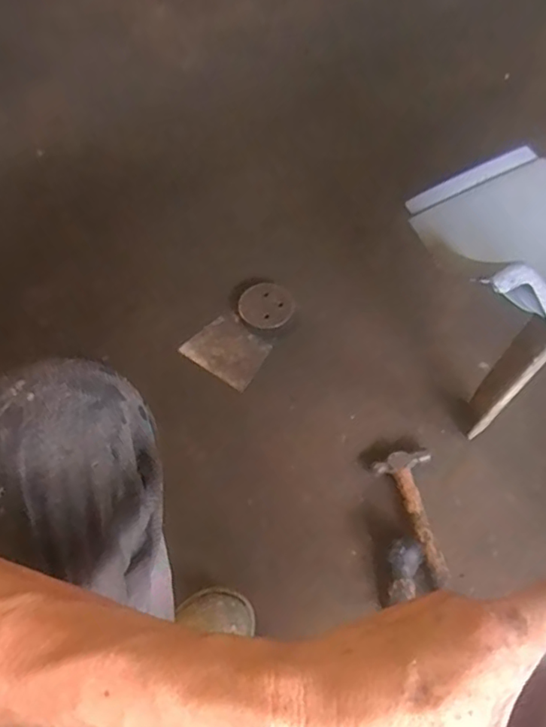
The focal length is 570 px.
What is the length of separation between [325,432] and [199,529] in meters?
0.208

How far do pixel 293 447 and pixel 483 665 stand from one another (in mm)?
565

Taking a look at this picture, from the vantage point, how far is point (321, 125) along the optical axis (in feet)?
3.561

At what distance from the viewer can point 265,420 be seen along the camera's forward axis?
0.783 metres

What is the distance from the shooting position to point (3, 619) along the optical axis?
22.3cm

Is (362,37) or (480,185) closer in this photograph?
(480,185)

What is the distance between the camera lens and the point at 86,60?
122.4 centimetres

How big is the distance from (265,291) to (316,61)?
0.615 m

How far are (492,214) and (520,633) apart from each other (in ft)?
0.783

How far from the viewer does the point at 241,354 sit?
0.841 metres

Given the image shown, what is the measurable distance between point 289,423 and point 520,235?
1.584 ft

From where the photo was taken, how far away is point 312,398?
2.618ft

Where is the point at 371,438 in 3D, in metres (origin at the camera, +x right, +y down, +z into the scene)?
(0.131, 0.101, 0.764)

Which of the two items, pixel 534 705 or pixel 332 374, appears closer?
pixel 534 705

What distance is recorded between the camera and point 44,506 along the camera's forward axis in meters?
0.299

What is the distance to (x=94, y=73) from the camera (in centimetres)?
121.4

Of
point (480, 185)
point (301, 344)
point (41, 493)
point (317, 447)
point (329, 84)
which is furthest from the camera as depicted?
point (329, 84)

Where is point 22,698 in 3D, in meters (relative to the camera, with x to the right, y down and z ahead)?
(-0.093, 0.124, 0.211)

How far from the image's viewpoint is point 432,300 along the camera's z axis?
2.901ft

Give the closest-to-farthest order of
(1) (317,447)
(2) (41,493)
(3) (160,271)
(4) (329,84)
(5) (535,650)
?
1. (5) (535,650)
2. (2) (41,493)
3. (1) (317,447)
4. (3) (160,271)
5. (4) (329,84)

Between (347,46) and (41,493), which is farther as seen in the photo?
(347,46)

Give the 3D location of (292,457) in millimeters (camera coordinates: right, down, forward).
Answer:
(26, 123, 753)

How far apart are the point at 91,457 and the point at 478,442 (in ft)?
1.899
